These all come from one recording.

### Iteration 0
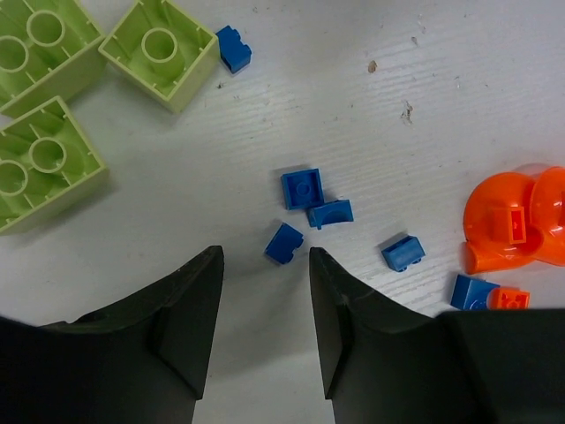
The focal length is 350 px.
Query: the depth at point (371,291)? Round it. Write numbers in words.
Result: Nine centimetres

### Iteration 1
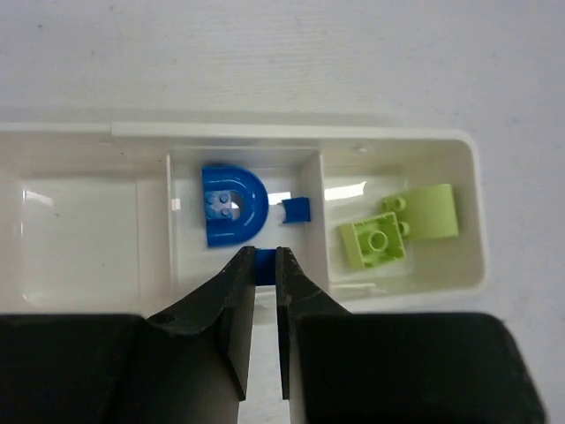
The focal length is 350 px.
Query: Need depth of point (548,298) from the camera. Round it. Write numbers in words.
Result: Twenty-eight centimetres
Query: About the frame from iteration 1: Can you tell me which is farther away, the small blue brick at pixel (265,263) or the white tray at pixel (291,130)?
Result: The white tray
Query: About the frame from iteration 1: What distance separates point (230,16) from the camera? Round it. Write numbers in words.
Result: Twenty-four centimetres

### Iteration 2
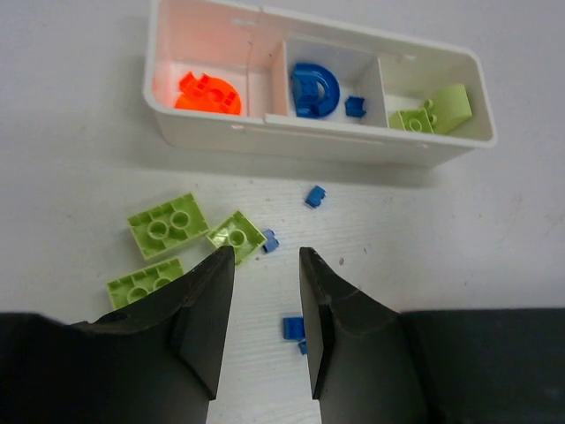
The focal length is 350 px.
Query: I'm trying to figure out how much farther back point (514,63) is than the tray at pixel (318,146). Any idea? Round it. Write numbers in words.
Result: Fifteen centimetres
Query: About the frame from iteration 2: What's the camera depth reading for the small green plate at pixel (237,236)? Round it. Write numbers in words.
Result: Twenty-five centimetres
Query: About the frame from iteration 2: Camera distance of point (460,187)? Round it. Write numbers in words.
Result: Thirty-four centimetres
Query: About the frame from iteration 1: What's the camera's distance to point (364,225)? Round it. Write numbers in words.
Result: Twenty-two centimetres
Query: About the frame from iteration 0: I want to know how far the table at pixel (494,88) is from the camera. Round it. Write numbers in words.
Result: Seventeen centimetres
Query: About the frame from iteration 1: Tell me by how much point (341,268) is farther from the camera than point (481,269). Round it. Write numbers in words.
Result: Four centimetres
